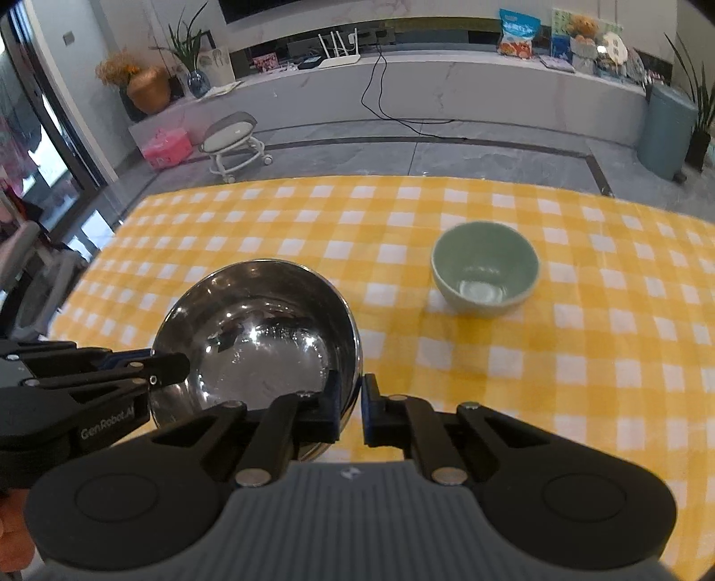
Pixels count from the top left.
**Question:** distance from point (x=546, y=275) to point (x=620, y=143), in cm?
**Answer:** 146.3 cm.

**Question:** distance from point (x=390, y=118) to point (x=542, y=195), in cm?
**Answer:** 124.8 cm.

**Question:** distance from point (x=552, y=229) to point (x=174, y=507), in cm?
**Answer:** 40.4 cm.

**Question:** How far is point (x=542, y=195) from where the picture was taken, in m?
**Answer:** 0.367 m.

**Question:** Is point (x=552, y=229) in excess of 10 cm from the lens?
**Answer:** Yes.

